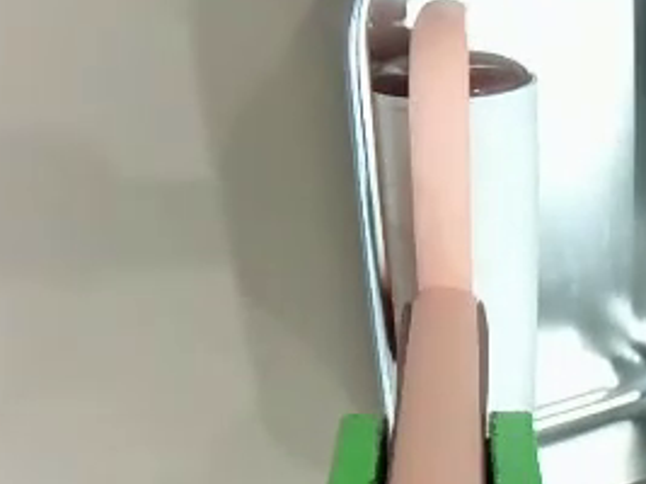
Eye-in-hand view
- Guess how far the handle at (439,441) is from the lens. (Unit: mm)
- Approx. 132 mm
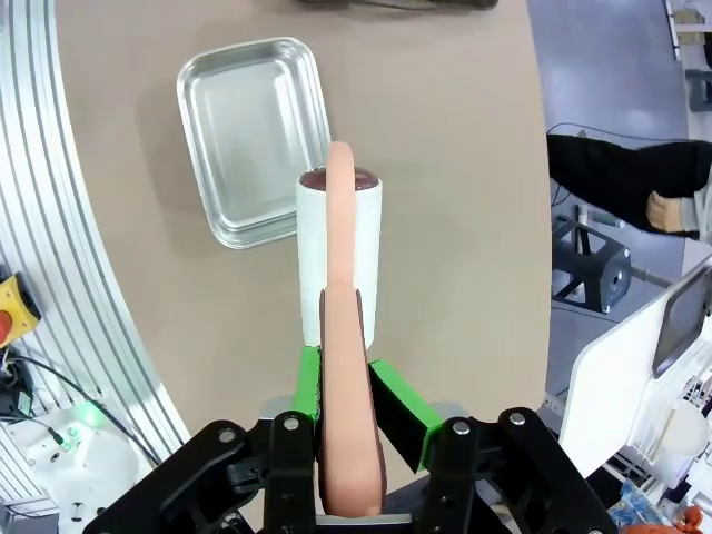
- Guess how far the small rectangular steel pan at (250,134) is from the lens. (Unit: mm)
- Approx. 388 mm
